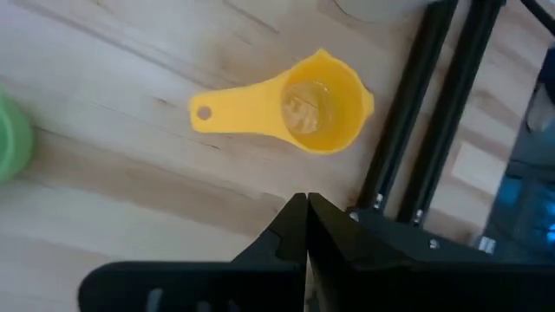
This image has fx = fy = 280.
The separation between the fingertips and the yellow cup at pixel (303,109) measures 0.17 metres.
